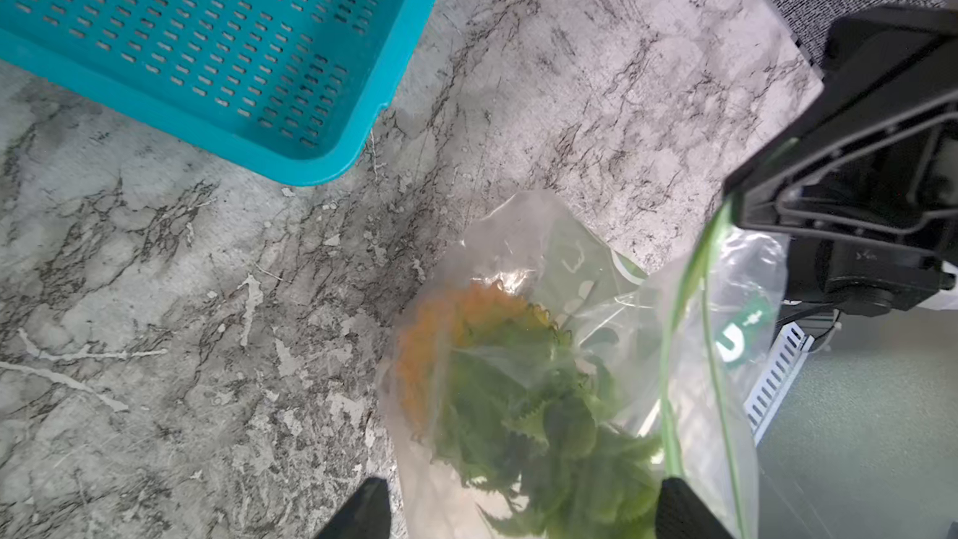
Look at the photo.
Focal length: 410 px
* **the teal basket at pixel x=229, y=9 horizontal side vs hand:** left
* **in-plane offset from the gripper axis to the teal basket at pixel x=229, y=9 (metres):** left: 0.208; up: 0.106
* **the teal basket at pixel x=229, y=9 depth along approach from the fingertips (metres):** 0.284
